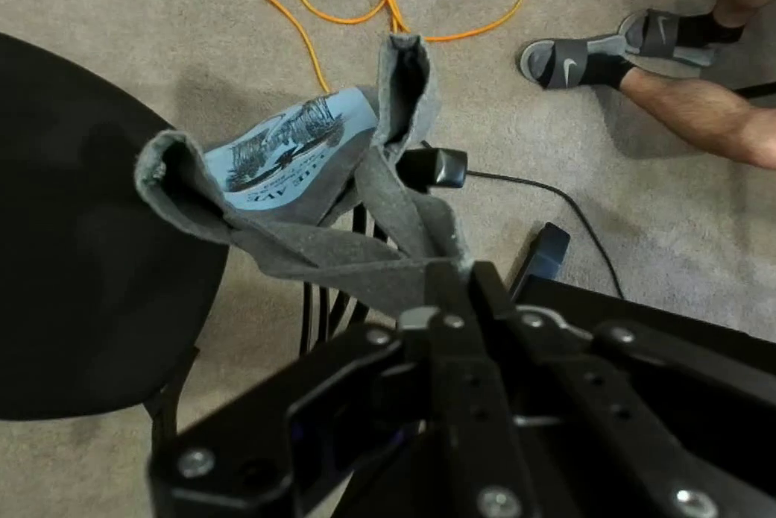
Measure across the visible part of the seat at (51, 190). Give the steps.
Physical size: about 45.3 cm
Edge pixels: (22, 419), (68, 61)
Size in the image = sqrt((68 - 22)^2 + (419 - 61)^2) = 361 px
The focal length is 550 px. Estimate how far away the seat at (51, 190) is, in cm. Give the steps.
Depth = focal length * physical size / size in the image = 550 * 45.3 / 361 = 69.0 cm
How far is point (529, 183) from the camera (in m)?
1.388
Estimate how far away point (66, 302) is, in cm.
67.7
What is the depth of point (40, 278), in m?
0.664
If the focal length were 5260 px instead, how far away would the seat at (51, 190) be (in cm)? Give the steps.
Depth = focal length * physical size / size in the image = 5260 * 45.3 / 361 = 660.0 cm
